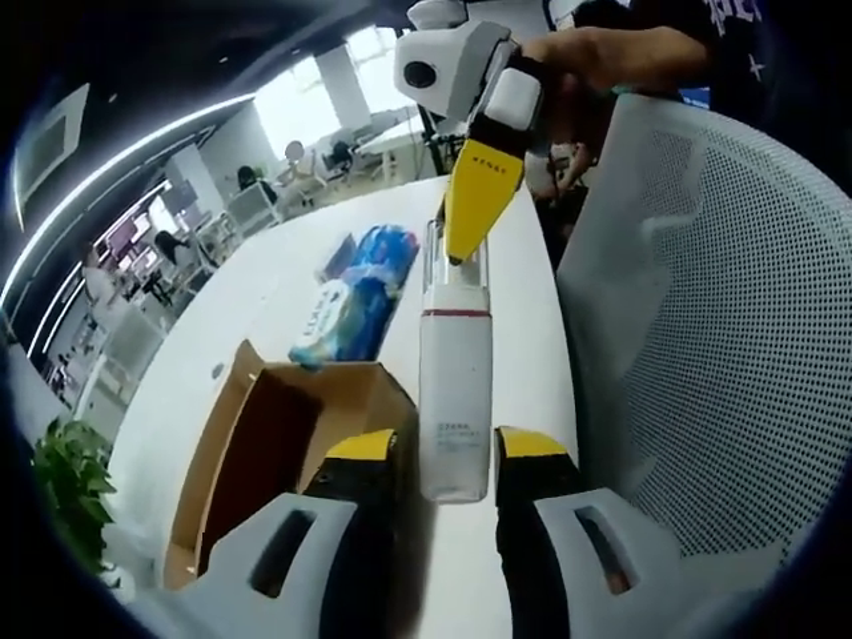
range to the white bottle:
0.11 meters
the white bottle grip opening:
0.03 meters
